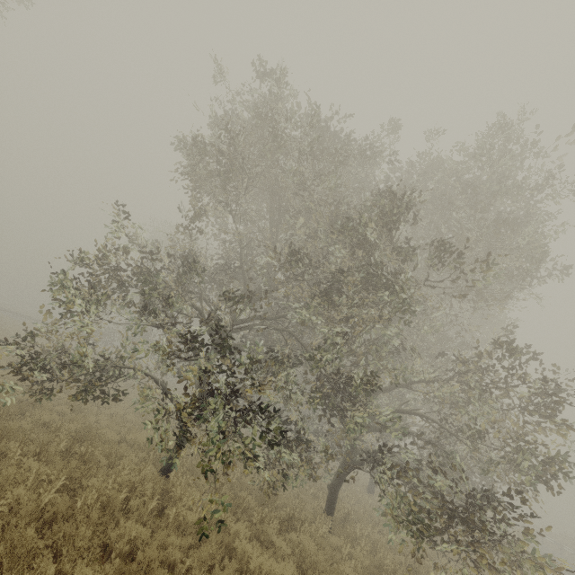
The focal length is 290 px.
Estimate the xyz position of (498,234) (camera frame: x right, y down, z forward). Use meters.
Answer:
(7.37, -1.87, 10.06)

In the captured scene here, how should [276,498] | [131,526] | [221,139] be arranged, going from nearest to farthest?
[131,526]
[221,139]
[276,498]

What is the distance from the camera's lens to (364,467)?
8672 millimetres

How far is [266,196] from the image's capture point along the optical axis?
14.1 metres

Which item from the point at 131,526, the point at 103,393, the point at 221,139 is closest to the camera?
the point at 131,526

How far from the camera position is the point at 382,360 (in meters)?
8.81

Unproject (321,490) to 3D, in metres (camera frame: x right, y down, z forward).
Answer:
(1.54, 9.28, 13.12)

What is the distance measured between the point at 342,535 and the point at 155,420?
7.65m

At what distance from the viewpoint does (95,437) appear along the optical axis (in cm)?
968

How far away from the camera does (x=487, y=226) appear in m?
10.3

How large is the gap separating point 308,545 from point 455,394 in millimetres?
6432

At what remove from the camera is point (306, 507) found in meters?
11.2

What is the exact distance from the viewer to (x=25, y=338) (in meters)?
8.16

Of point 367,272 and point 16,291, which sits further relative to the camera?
point 16,291

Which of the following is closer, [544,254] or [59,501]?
[59,501]

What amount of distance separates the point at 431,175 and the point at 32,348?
48.4 feet

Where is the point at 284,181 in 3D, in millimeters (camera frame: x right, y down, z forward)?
(-115, -3861, 10516)

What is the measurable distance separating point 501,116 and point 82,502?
16.6 m

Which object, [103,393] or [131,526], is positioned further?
[103,393]

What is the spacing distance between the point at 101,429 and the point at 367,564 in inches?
376

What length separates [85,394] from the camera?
29.6 feet
